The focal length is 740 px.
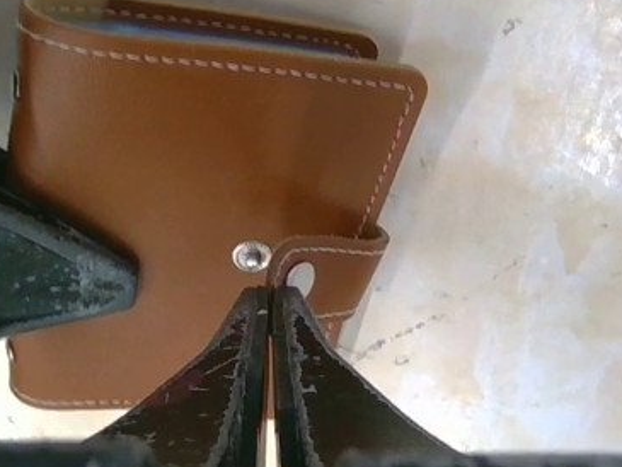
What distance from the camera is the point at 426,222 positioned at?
18.0 centimetres

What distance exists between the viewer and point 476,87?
0.164 meters

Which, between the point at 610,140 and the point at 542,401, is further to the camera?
the point at 542,401

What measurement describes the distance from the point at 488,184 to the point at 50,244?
9.8 cm

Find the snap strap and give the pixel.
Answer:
(328, 261)

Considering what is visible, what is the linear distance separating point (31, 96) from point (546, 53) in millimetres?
107

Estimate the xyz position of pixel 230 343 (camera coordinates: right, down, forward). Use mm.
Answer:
(-12, 16, 109)

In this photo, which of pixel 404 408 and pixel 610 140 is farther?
pixel 404 408

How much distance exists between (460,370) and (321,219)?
6.2cm

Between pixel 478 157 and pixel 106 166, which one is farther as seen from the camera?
pixel 478 157

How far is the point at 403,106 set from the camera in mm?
149

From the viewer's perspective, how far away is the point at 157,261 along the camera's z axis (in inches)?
6.51

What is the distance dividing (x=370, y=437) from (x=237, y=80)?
0.268 feet

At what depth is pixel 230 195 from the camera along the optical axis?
6.18 inches

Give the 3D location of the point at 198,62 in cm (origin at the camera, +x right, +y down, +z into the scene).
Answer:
(-2.1, -3.2, 13.5)

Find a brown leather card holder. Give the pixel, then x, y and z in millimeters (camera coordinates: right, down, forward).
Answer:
(198, 159), at (-23, -15, 149)

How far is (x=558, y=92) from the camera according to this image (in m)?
0.162

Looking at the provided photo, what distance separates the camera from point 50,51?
0.130m

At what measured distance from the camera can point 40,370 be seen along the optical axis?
0.180m
